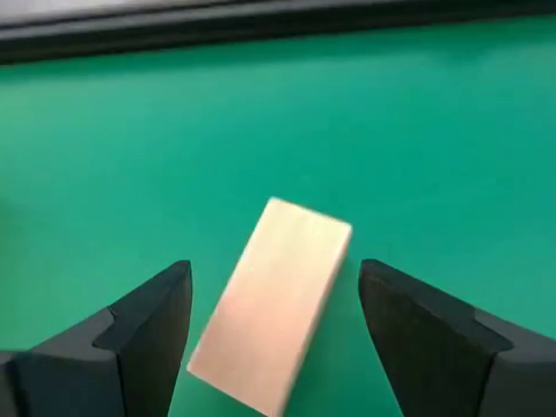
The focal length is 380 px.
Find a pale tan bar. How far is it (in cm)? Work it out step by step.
Position in the image: (271, 306)
Opposite edges: (232, 396), (306, 208)
Size in the image = sqrt((306 - 232)^2 + (396 - 208)^2) = 202 px
Actual size ≈ 5.7 cm
Distance from the camera = focal length * actual size / size in the image = 380 * 5.7 / 202 = 10.7 cm
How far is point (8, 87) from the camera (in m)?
0.21
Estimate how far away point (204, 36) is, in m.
0.20
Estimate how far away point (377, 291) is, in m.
0.09
